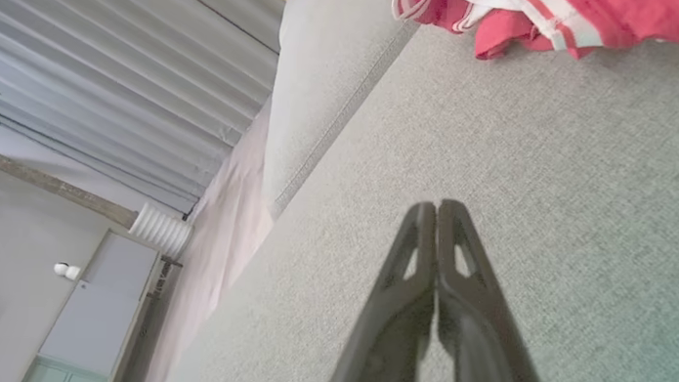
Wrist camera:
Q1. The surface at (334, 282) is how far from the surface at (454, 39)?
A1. 18.0 cm

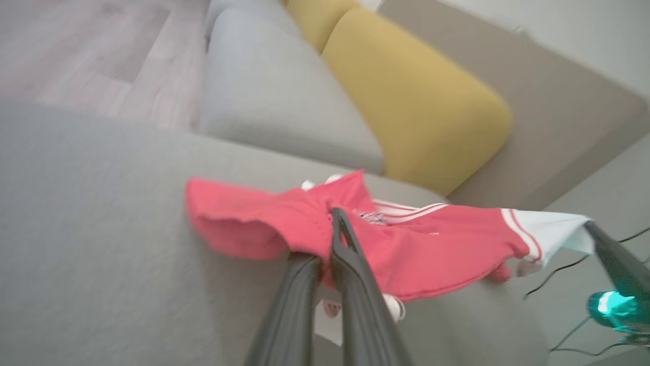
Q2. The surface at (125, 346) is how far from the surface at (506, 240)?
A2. 33.4 cm

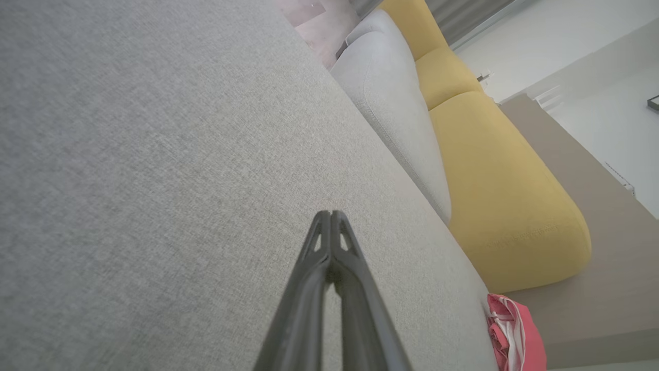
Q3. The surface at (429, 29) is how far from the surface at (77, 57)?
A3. 297.8 cm

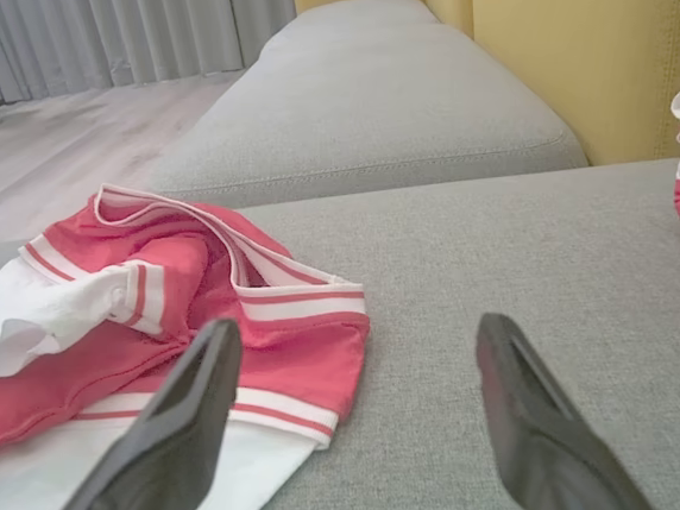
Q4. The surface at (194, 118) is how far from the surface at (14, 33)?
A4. 193.0 cm

